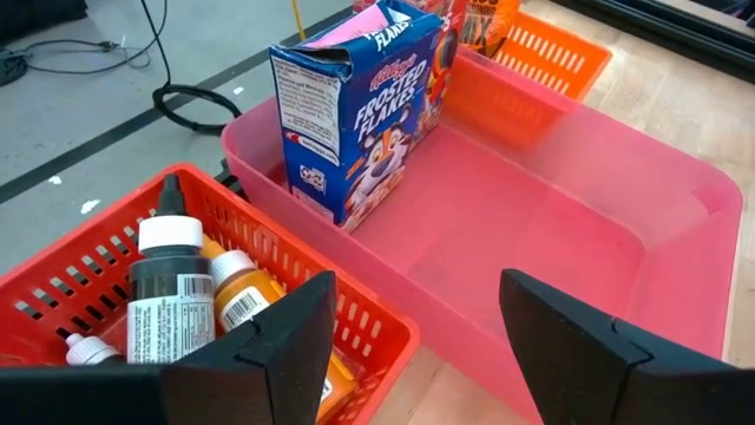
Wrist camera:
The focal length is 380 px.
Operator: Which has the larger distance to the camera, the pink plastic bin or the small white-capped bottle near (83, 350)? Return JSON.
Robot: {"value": "pink plastic bin"}
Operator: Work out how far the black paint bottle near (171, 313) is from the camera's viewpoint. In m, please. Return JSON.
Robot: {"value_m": 0.160}
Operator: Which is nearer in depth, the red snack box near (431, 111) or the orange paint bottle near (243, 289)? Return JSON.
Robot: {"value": "orange paint bottle"}
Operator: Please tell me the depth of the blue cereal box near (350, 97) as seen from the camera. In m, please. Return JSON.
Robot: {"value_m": 0.161}
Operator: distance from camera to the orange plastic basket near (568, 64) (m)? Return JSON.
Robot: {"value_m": 0.341}
